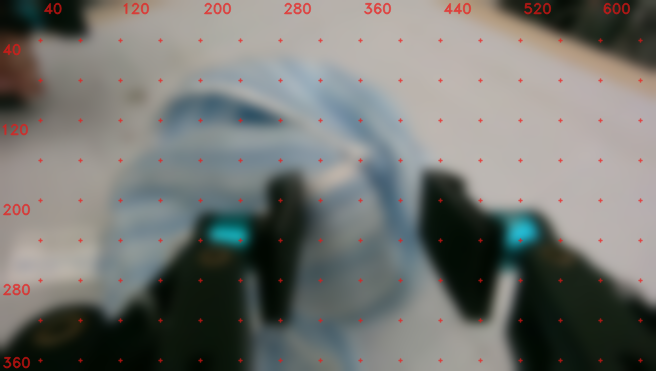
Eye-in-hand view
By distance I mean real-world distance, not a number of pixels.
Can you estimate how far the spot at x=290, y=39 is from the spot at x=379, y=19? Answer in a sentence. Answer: A straight line from the spot at x=379, y=19 to the spot at x=290, y=39 would be 10.5 cm long.
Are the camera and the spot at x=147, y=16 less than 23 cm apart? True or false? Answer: false
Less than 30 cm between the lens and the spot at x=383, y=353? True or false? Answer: true
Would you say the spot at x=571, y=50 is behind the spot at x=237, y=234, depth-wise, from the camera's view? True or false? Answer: true
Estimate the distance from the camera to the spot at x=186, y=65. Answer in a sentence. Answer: The scene depth at the spot at x=186, y=65 is 33.6 cm.
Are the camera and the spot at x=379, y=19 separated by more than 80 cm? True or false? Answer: false
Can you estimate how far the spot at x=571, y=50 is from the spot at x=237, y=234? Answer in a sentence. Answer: The real-world distance between the spot at x=237, y=234 and the spot at x=571, y=50 is approximately 38.5 cm.
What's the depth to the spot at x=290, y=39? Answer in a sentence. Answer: In camera coordinates, the spot at x=290, y=39 has a depth of 35.7 cm.
